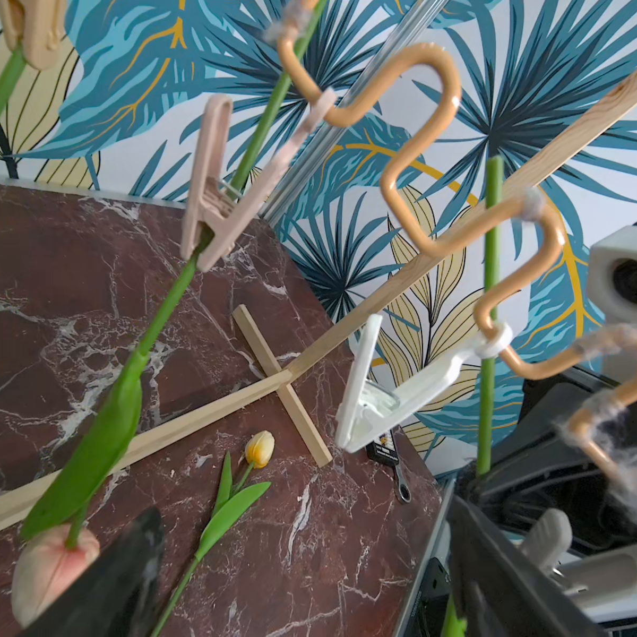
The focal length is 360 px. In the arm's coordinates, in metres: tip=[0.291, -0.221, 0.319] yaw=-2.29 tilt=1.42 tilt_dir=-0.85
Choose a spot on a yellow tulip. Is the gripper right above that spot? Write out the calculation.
Yellow tulip: pixel (261, 445)
Going straight down, the gripper lands: below the image
Offset right in the image ~ 0.153 m
Offset up in the image ~ 0.220 m
Image right, in the arm's axes = (cos(yaw), sin(yaw)) = (cos(-2.29), sin(-2.29)) = (-0.659, -0.752)
Image up, in the arm's axes = (-sin(yaw), cos(yaw)) = (0.752, -0.659)
Move = offset right * image right + offset up * image up = 0.153 * (-0.659, -0.752) + 0.220 * (0.752, -0.659) = (0.065, -0.260) m
New position = tip + move = (0.291, -0.221) + (0.065, -0.260) = (0.356, -0.481) m
Distance to move = sqrt(0.065**2 + (-0.260)**2) = 0.268 m
Lined up (within 0.02 m)? 0.268 >= 0.02, so no
